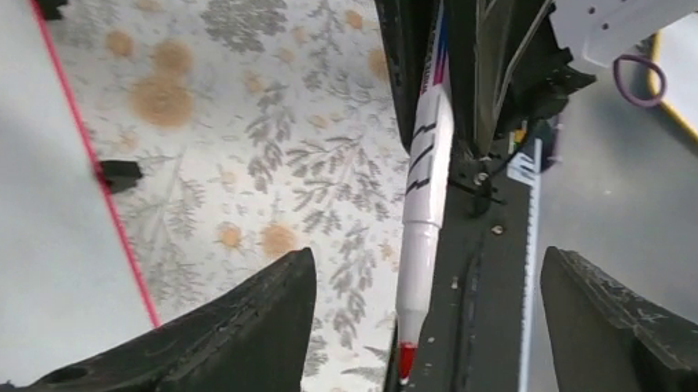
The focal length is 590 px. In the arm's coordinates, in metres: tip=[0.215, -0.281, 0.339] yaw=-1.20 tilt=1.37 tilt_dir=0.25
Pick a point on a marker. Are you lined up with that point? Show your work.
Marker: at (426, 190)
Where the gripper would land, going straight down: (430, 263)
Gap right in the picture ≈ -0.009 m
Gap up in the picture ≈ 0.013 m
Picture right, in the arm's axes = (cos(yaw), sin(yaw)) = (cos(-1.20), sin(-1.20)) = (0.362, -0.932)
Picture up, in the arm's axes = (-sin(yaw), cos(yaw)) = (0.932, 0.362)
Move = gap right × picture right + gap up × picture up = -0.009 × (0.362, -0.932) + 0.013 × (0.932, 0.362) = (0.009, 0.013) m
Goal = tip + move = (0.215, -0.281) + (0.009, 0.013) = (0.224, -0.268) m
Distance to move = √(0.009² + 0.013²) = 0.016 m
Lined up (within 0.02 m)? 0.016 < 0.02, so yes
